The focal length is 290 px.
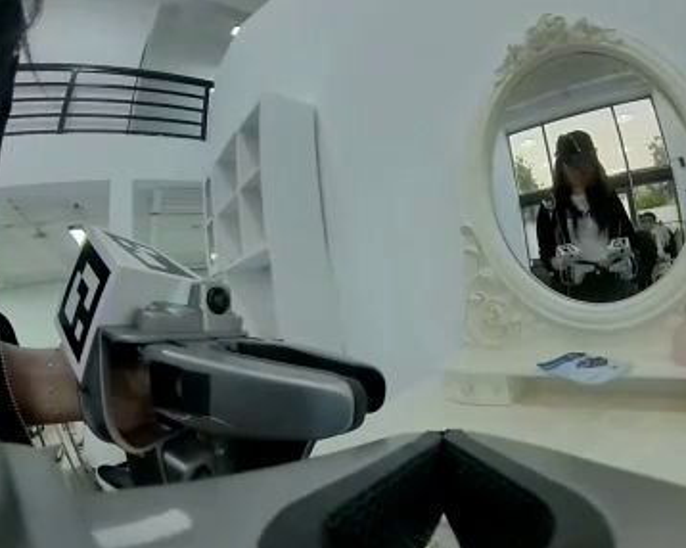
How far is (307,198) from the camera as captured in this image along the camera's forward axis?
1.222 meters

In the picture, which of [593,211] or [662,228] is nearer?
[662,228]

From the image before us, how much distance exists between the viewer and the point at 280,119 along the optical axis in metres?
1.190

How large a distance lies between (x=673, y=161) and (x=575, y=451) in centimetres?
56.7

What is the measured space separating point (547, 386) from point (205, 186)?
2.107 metres

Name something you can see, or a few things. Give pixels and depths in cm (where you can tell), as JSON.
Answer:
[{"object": "blue packet", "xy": [579, 365], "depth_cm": 37.5}, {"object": "raised shelf", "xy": [503, 376], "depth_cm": 48.7}, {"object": "white panel", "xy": [409, 50], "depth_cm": 80.4}, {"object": "oval mirror", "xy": [598, 204]}]

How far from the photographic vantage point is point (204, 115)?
345.3 centimetres

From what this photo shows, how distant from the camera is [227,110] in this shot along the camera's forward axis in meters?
2.625

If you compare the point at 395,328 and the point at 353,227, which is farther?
the point at 353,227

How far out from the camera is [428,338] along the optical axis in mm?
824

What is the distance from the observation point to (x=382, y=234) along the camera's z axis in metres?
0.957

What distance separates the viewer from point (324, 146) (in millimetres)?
1221

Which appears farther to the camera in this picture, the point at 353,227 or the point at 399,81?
the point at 353,227

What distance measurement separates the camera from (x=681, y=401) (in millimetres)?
247

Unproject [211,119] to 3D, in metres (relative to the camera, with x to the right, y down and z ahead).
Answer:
(-1.565, -1.705, 3.199)

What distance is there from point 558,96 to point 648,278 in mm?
446

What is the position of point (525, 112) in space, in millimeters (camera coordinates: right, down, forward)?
(389, -387, 525)

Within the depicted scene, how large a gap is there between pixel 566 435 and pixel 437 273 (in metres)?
0.529
